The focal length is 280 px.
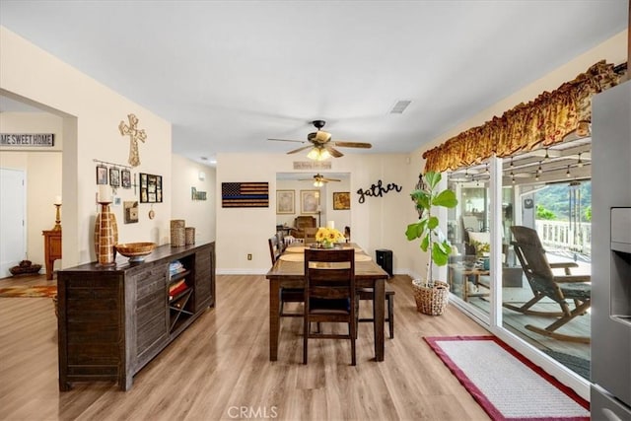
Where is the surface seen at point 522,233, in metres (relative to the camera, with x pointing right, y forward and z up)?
(2.14, 2.94, -0.23)

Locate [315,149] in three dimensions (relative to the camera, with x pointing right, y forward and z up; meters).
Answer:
(0.01, 3.41, 0.73)

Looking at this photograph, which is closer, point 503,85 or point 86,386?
point 86,386

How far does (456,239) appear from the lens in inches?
169

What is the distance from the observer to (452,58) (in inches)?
84.1

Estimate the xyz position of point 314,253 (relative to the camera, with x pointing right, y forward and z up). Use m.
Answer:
(-0.01, 2.32, -0.35)

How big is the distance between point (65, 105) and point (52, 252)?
4147mm

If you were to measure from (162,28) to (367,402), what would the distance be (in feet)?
9.23

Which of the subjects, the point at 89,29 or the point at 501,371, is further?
the point at 501,371

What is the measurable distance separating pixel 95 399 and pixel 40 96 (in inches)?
87.4

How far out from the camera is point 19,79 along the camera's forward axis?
6.32 feet

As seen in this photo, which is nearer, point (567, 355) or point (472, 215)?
point (567, 355)

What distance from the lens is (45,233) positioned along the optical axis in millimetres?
4992

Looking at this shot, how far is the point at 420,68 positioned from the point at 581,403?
8.82 ft

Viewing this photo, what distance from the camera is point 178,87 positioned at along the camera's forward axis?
105 inches

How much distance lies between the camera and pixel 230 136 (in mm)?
4449

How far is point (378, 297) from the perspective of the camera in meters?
2.50

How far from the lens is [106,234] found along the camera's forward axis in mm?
2287

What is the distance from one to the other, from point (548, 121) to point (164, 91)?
11.0 feet

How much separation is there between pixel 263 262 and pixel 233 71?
409 cm

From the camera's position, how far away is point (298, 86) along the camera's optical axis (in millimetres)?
2617

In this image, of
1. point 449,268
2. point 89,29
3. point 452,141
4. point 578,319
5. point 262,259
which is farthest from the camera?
point 262,259

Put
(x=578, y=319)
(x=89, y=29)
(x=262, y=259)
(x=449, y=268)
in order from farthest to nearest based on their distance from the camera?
(x=262, y=259), (x=449, y=268), (x=578, y=319), (x=89, y=29)
